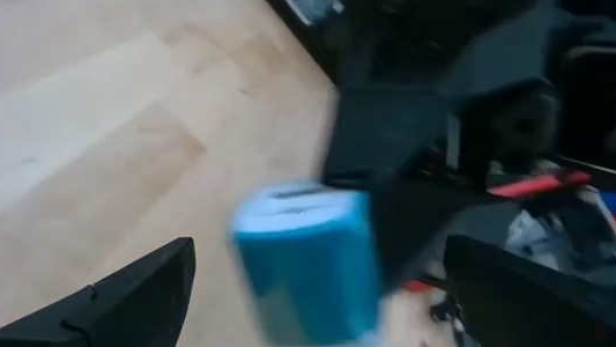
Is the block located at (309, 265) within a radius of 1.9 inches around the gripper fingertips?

yes

